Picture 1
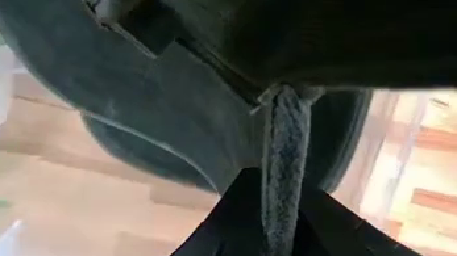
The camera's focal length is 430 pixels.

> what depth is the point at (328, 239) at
0.069 m
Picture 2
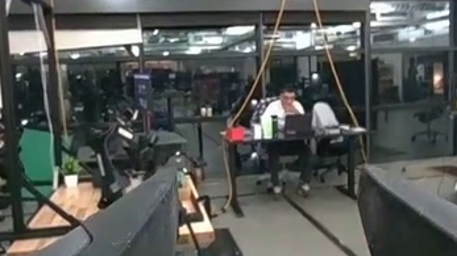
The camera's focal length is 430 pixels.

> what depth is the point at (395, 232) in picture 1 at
0.306 m
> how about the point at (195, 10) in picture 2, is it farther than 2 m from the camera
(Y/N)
Y
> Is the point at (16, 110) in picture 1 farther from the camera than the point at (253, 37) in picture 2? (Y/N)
N
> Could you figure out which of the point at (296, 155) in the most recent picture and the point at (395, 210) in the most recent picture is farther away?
The point at (296, 155) in the most recent picture
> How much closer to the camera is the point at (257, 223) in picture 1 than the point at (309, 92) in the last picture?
4.921 m
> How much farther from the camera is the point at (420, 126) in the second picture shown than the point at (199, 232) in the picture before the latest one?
5.258 m
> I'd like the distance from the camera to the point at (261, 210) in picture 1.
0.081 m
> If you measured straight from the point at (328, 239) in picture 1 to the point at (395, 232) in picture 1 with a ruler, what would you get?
0.266 m
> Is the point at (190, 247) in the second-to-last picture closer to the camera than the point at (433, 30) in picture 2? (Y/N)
Y
